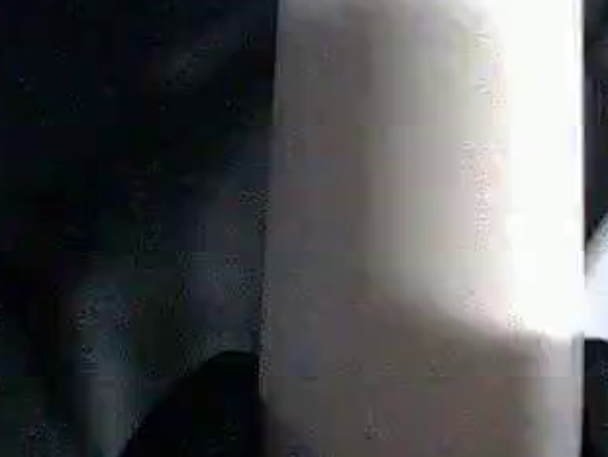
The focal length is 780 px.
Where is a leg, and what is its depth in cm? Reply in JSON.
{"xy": [428, 234], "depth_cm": 8.3}
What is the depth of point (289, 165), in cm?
9.3
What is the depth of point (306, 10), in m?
0.093
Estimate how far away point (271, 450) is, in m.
0.089
